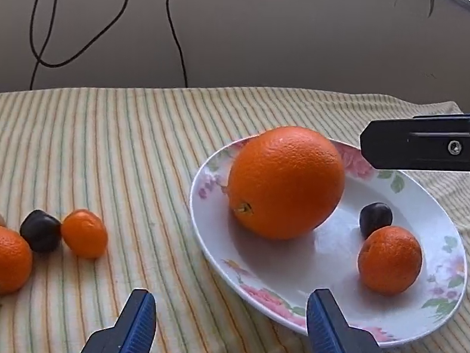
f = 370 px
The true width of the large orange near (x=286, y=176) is 66 mm.
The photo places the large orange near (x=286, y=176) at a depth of 189 mm.
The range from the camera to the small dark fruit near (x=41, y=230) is 185 mm.
